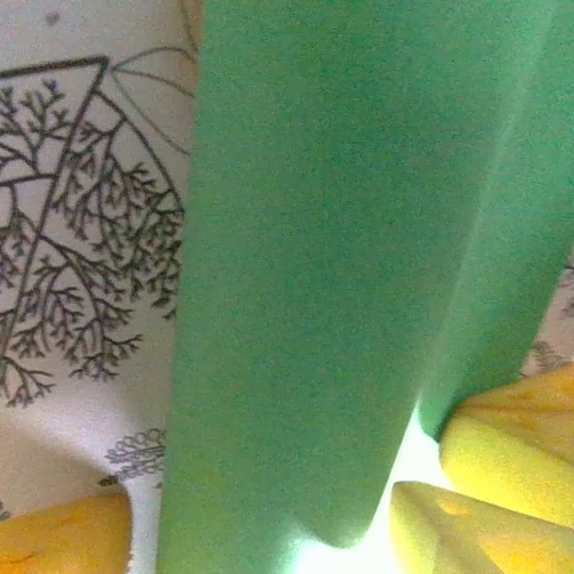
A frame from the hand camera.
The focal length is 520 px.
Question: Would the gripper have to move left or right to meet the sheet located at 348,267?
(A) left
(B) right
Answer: B

